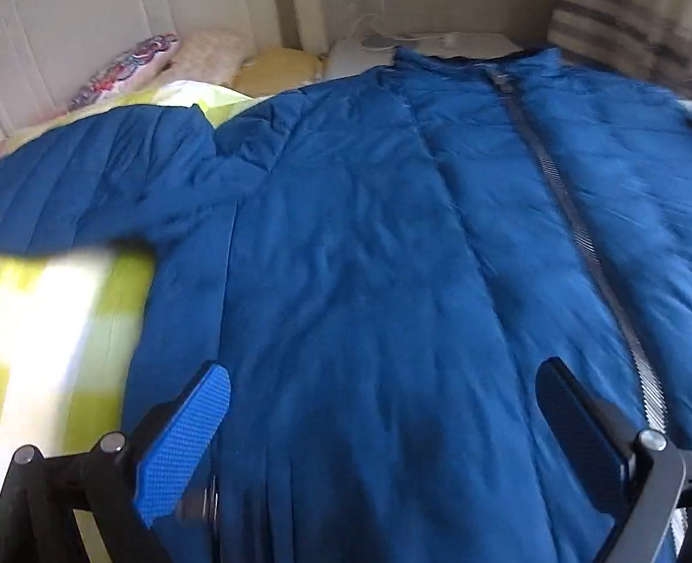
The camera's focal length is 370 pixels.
1. Along the viewing direction, how far away is the point at column 165, row 468? Answer in a sentence.
I'd estimate 73 mm.
2. between the point at column 114, row 300 and the point at column 498, row 456 which is further from camera
Answer in a sentence.
The farther one is the point at column 114, row 300.
3. How far is the blue padded jacket at pixel column 384, row 225 from the point at column 370, row 46? Tell me briefly.
About 852 mm apart.
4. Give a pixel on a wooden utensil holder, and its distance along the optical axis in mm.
There isn't a wooden utensil holder in this view.
